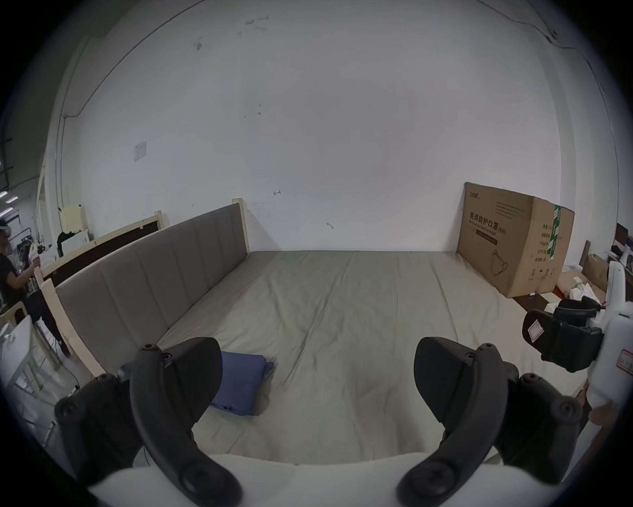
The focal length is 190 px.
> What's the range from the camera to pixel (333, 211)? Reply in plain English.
Its depth is about 1179 millimeters.
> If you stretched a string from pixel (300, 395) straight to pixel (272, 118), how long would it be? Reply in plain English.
About 1355 millimeters.
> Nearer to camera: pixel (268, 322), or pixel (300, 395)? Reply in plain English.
Pixel (300, 395) sits closer.
